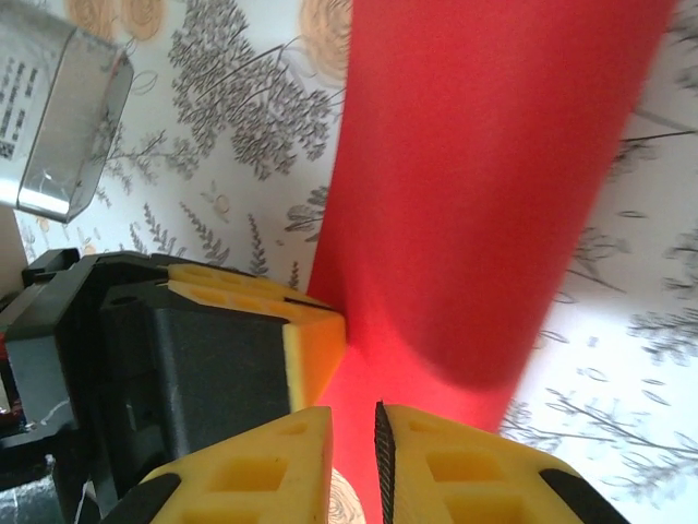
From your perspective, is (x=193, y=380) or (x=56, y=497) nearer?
(x=56, y=497)

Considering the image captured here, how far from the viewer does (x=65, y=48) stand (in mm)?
91

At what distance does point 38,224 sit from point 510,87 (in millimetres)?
305

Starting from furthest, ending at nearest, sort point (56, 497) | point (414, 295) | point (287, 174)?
1. point (287, 174)
2. point (414, 295)
3. point (56, 497)

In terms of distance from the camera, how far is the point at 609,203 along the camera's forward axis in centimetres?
10.6

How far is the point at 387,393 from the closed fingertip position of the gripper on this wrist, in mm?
63

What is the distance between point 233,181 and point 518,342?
0.123 m

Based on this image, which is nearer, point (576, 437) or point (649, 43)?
point (649, 43)

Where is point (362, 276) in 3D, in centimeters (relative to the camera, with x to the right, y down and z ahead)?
(0.4, 0.5, 14.9)

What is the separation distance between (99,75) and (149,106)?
0.107 metres

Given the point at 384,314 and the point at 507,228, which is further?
the point at 384,314

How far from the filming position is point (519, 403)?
0.131 meters

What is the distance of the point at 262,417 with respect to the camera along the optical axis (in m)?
0.122

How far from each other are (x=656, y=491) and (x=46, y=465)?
0.495 ft

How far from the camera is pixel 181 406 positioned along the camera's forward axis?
11.2cm

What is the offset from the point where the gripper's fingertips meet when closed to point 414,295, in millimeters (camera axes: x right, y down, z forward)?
(19, -25, 42)

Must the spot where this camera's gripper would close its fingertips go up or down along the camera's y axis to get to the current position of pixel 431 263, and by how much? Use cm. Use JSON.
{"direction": "up", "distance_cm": 3.5}

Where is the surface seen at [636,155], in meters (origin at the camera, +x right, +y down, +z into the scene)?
(0.068, -0.025, 0.100)

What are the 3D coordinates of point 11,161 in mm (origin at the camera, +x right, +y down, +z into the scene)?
(-75, -22, 93)

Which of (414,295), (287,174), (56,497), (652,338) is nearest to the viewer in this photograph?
(56,497)

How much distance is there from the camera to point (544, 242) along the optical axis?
4.40 inches

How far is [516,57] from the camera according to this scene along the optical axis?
103 millimetres

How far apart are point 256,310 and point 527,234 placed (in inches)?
3.11

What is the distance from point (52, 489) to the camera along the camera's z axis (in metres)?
0.086

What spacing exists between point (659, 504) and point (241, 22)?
0.660 ft

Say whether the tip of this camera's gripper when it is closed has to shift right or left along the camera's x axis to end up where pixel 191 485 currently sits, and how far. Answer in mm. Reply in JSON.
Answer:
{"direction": "left", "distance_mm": 24}

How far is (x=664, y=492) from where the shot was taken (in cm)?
11.5
